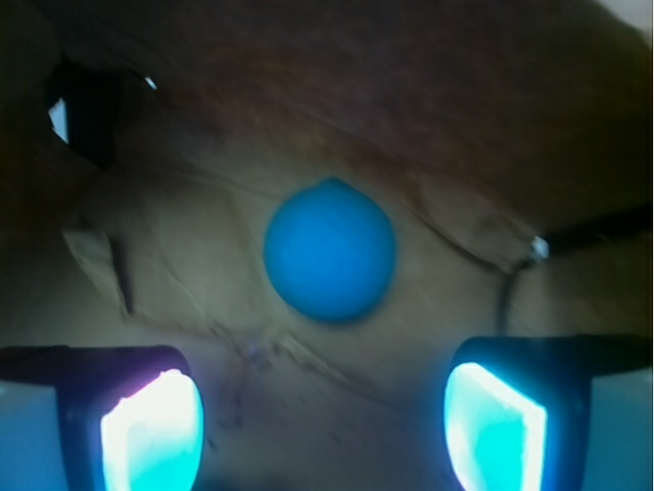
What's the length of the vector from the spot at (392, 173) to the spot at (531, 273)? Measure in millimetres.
58
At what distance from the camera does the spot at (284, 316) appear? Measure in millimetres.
113
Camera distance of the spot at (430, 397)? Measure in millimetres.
106
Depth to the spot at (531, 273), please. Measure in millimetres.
110
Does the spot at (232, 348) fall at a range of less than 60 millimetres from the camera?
no
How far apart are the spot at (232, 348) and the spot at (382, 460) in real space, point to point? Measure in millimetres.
59
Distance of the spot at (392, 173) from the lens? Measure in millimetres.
117
